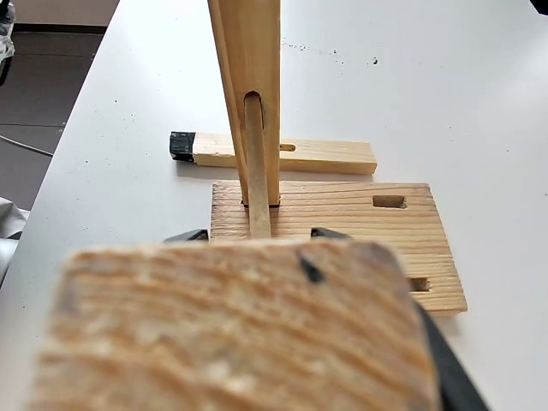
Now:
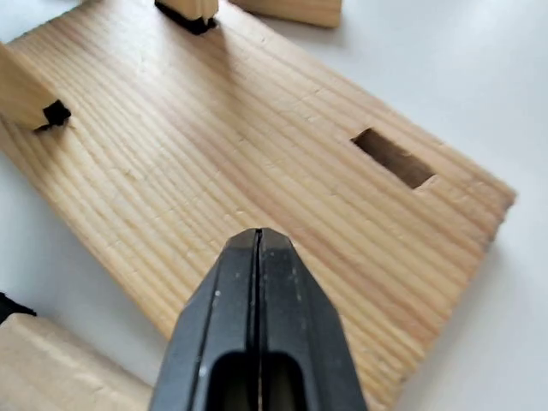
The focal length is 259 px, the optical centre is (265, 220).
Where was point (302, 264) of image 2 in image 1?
on the gripper
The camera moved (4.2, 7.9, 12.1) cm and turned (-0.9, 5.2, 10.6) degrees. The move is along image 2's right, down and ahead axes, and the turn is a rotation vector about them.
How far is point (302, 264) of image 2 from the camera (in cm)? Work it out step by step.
Match in image 1: it moves with the camera, so can't triangulate
Estimated depth ≈ 7.4 cm
